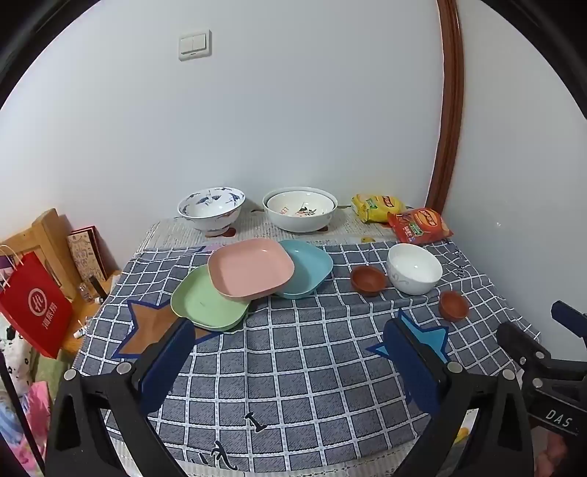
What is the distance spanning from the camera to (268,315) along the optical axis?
1.153ft

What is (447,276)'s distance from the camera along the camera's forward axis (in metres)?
0.430

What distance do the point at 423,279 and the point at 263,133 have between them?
1.787 feet

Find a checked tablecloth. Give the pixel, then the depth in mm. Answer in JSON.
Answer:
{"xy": [294, 360], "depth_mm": 307}

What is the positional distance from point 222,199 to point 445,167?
0.773 m

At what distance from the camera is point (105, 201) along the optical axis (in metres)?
0.566

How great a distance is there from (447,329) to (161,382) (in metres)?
0.438

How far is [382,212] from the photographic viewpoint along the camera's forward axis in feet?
1.973

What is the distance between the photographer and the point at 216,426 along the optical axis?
0.217m

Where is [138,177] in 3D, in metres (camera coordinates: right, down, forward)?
(-0.469, -0.240, 0.557)

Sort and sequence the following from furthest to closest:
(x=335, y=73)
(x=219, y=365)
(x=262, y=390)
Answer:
(x=335, y=73) → (x=219, y=365) → (x=262, y=390)

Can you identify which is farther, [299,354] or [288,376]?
[299,354]

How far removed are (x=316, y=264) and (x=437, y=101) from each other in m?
0.719

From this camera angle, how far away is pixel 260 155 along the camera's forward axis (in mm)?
596

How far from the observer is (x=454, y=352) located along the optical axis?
0.288 m

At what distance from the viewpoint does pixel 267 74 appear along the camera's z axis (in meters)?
0.459

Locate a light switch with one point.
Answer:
(194, 45)

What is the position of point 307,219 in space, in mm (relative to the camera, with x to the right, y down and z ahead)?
(40, -81, 512)

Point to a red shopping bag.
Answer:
[37,305]

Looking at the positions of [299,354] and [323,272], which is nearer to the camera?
[299,354]
